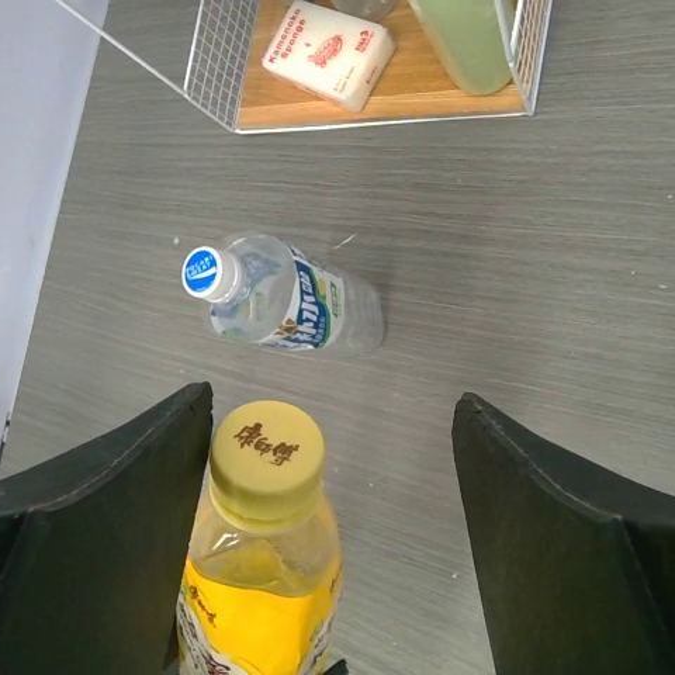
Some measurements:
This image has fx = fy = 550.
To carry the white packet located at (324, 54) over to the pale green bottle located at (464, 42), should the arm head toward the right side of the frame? yes
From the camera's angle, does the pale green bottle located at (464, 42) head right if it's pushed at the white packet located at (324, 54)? no
